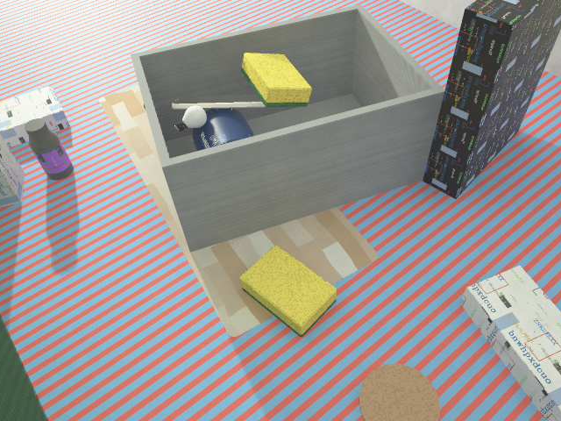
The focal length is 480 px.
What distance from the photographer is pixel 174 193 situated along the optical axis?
60.7 centimetres

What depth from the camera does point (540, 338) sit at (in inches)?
21.45

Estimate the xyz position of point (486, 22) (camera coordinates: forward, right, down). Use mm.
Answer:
(540, 233, -212)

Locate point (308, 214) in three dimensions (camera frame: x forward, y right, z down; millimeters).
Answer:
(729, 42, 6)

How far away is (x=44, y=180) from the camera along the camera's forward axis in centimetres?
81.1

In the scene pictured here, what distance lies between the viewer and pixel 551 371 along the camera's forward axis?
0.520 m

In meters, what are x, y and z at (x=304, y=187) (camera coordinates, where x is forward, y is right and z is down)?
(0.681, 0.034, -0.033)

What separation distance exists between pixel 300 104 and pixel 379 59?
164 millimetres

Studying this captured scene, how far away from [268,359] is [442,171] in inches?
14.80

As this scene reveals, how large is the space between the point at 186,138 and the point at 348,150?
0.330 m

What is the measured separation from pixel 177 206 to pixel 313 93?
0.387 m

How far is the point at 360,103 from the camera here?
88.9cm

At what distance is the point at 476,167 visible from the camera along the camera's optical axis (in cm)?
73.1

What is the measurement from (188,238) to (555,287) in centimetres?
49.7

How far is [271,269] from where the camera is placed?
63.6cm

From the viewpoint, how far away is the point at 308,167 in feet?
2.147

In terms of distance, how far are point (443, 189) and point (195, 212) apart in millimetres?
378

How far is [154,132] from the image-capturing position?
61.1 cm
